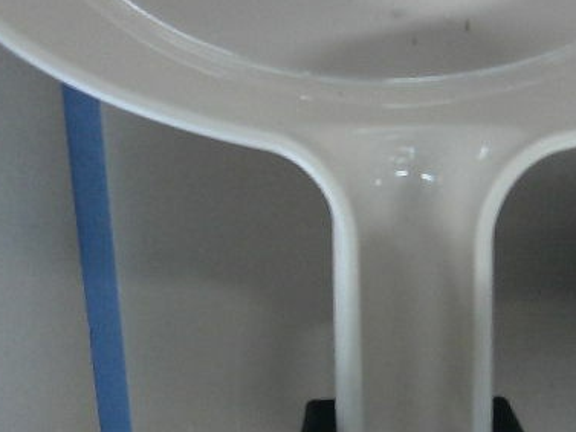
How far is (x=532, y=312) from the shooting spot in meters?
0.210

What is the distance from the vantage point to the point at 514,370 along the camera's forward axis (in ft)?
0.704

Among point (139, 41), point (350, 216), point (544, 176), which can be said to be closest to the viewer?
point (350, 216)

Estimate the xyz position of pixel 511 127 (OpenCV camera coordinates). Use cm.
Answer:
(4.5, -1.8, 14.1)

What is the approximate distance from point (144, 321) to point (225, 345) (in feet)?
0.083

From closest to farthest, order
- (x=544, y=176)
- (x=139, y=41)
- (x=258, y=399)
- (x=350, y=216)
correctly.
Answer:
(x=350, y=216) < (x=139, y=41) < (x=544, y=176) < (x=258, y=399)

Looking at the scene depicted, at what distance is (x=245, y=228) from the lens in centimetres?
21.1

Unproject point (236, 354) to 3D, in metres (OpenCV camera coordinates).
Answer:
(-0.016, 0.043, 0.220)

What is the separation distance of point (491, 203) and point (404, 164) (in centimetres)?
2.0

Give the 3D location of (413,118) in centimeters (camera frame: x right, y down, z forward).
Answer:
(2.7, -2.1, 15.6)

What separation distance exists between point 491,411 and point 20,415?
15.8cm

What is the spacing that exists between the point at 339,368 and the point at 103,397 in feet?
0.370

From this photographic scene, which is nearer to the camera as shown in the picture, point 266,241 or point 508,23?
point 508,23

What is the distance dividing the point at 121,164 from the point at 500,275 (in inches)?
4.53

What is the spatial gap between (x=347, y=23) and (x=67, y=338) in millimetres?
125

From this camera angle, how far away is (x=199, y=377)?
0.223 meters

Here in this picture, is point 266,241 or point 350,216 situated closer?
point 350,216

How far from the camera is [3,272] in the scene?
0.219 meters

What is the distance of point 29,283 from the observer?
8.65 inches

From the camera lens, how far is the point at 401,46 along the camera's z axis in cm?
19.3

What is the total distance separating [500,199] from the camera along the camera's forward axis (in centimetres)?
13.7

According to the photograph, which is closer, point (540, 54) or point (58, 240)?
point (540, 54)

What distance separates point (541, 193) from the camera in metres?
0.202
